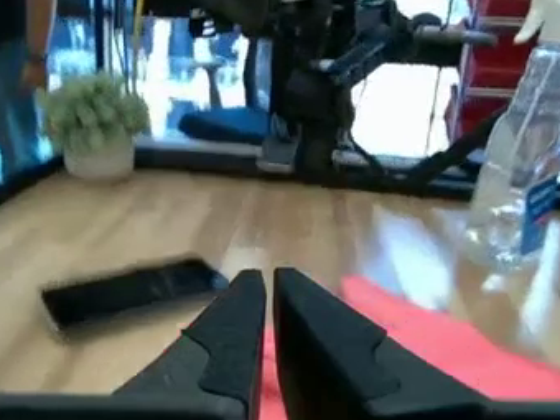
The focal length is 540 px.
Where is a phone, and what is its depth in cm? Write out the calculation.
Location: (96, 298)
Endpoints: (50, 310), (213, 270)
Span in the image = √((213 − 50)² + (310 − 270)²) = 168 px
Actual span ≈ 14.6 cm
Distance from the camera = focal length × actual span / span in the image = 540 × 14.6 / 168 = 46.9 cm
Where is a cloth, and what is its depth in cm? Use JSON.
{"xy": [440, 338], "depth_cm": 37.8}
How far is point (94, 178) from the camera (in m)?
0.714
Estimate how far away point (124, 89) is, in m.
0.684
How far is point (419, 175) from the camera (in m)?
0.761
